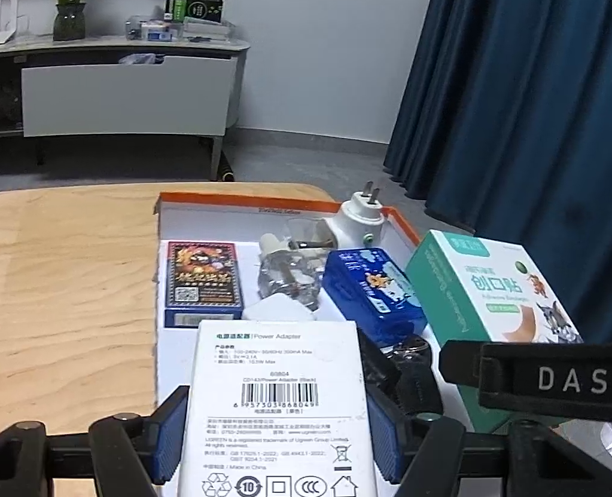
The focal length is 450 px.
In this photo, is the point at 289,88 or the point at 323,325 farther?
the point at 289,88

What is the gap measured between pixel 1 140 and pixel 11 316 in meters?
1.45

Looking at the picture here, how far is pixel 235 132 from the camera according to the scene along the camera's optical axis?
1748 mm

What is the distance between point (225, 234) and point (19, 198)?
244 millimetres

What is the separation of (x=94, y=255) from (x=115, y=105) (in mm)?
923

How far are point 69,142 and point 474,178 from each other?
57.25 inches

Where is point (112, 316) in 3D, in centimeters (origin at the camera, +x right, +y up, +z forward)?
(-14.2, -4.8, 30.2)

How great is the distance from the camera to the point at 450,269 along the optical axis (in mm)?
192

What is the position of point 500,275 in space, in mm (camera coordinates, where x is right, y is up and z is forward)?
(94, -11, 201)

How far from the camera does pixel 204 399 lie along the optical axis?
0.428 feet

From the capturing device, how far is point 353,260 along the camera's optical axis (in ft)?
1.21

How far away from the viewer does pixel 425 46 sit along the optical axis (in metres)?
1.52

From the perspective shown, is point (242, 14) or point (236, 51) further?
point (242, 14)

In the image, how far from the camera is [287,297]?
1.038 ft

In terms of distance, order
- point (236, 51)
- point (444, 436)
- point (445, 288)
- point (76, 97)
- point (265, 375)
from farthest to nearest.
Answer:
point (236, 51) → point (76, 97) → point (445, 288) → point (265, 375) → point (444, 436)

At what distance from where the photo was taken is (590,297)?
1011 millimetres

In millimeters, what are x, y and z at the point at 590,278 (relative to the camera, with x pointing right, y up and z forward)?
(747, -58, 1000)

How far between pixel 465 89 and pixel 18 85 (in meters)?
1.45

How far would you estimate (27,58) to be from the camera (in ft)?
3.31

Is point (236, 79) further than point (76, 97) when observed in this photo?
Yes

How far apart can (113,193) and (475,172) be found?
1270 millimetres

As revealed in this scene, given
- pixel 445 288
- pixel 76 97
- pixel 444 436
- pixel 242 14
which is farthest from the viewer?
pixel 242 14

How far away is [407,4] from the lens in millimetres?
1552
